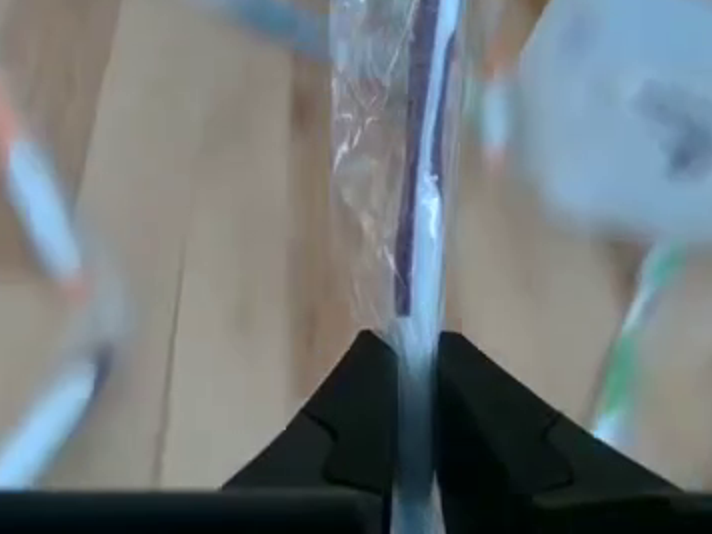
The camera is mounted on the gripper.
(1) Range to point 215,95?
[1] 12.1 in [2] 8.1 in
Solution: [1]
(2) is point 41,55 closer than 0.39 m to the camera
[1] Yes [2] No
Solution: [1]
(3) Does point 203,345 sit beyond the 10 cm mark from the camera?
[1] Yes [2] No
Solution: [1]
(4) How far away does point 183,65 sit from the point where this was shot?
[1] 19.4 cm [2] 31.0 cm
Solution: [2]
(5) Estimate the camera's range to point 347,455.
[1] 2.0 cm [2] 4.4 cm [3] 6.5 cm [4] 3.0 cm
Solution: [3]
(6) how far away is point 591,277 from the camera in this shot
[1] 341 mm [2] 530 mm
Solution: [1]
